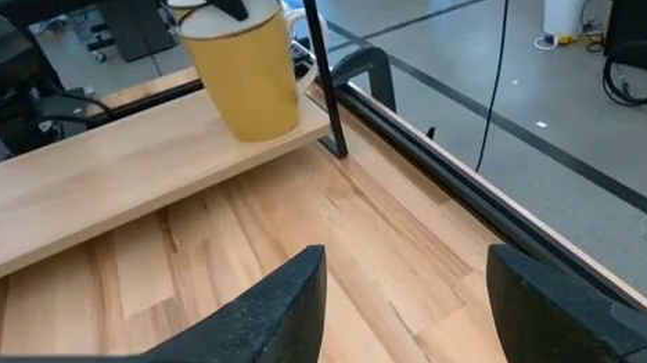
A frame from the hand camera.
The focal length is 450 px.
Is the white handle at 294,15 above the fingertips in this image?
yes
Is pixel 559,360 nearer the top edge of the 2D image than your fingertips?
no
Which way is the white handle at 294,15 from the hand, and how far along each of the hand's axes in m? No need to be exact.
left: 0.08 / up: 0.05 / forward: 0.35
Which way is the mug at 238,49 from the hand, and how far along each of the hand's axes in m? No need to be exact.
left: 0.12 / up: 0.03 / forward: 0.30
